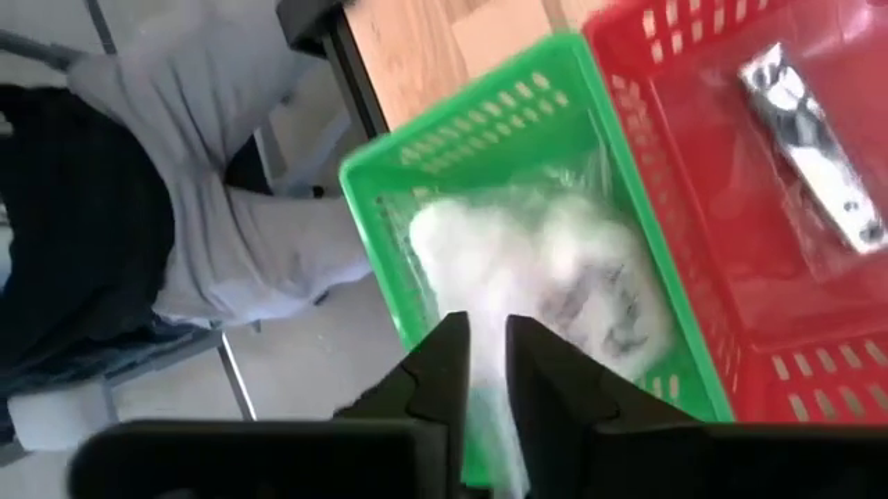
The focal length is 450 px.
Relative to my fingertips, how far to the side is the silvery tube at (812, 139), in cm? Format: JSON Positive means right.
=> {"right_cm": 11.7}
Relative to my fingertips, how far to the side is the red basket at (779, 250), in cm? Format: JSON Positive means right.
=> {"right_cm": 11.9}
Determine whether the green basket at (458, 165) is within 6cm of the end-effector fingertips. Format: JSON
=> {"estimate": false}
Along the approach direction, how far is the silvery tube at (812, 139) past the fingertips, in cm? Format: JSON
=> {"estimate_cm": 6.4}
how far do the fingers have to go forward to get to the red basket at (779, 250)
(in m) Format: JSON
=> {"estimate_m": 0.067}
